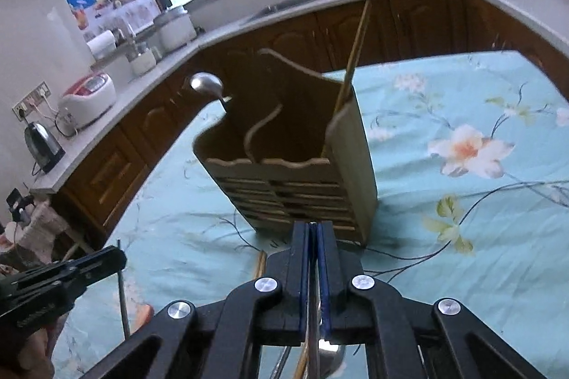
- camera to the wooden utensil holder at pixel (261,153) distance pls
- 236mm.
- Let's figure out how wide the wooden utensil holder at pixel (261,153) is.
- 172mm.
